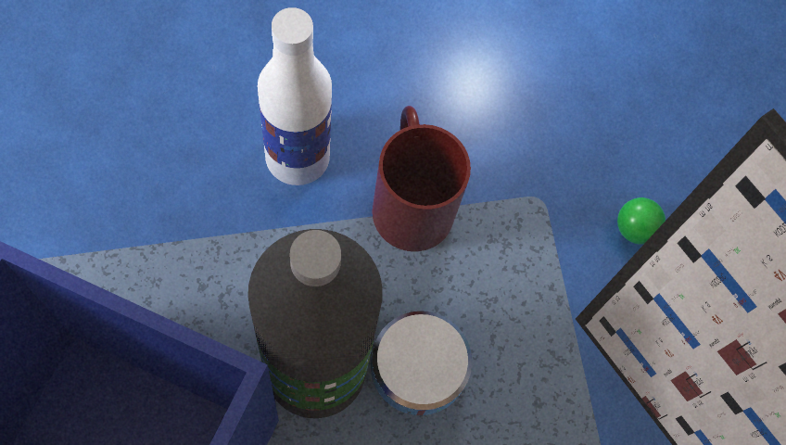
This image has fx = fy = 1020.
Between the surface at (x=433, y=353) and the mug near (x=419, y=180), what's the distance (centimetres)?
17.4
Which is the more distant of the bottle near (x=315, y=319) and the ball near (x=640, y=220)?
ball
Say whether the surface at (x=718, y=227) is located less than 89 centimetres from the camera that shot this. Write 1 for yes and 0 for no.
1
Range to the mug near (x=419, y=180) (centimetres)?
95.2
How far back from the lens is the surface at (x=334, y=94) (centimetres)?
98.1
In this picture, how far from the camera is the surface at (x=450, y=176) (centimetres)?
91.3
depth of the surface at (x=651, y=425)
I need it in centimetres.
89.2
